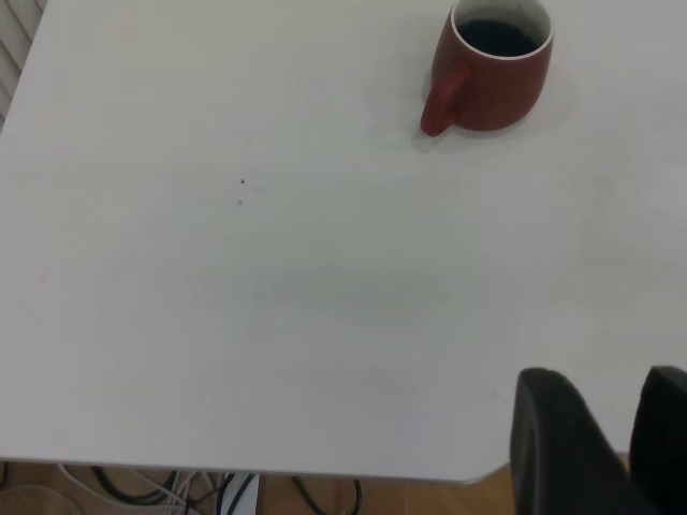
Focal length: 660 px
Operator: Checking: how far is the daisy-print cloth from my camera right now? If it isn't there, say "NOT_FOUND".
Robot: NOT_FOUND
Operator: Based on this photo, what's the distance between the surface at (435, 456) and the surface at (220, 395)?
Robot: It comes to 154 mm.
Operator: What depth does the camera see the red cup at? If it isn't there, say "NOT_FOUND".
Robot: The red cup sits about 493 mm away.
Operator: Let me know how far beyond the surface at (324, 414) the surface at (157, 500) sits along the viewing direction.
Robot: Approximately 799 mm.
